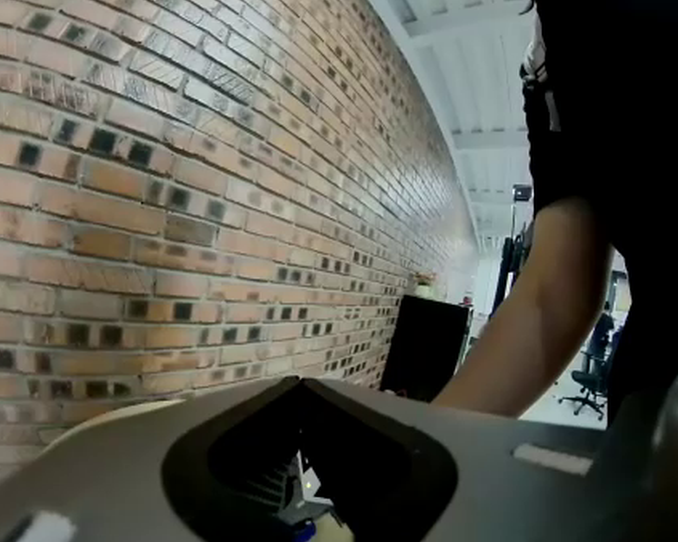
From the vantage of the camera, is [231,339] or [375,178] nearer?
[231,339]

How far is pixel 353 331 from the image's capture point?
1156mm

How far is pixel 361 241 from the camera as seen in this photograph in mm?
1077

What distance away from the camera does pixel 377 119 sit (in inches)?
40.81

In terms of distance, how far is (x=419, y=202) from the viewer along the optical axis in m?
1.663

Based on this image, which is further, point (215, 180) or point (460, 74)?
point (460, 74)

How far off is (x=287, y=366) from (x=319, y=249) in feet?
1.392

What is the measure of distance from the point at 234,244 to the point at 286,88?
48.4 centimetres

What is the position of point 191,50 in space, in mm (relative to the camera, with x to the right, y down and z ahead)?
(-307, -496, 354)

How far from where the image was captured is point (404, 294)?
1.693 meters

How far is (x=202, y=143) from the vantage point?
1.436ft

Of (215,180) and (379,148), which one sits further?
(379,148)

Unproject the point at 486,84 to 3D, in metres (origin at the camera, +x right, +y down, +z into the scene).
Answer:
(1.478, -1.741, 1.830)

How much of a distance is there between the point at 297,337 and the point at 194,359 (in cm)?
36.8

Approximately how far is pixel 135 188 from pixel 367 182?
0.895 metres

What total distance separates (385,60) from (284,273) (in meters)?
1.258

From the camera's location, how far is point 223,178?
0.498 meters

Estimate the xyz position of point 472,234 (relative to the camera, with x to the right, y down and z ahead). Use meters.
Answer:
(2.500, -0.652, 4.335)

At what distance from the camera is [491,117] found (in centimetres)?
228.7

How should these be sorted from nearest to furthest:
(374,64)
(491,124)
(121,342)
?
(121,342) → (374,64) → (491,124)

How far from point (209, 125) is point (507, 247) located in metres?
1.676

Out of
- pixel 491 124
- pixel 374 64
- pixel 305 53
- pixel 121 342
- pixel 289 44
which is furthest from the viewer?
pixel 491 124

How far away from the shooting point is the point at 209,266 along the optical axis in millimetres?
506
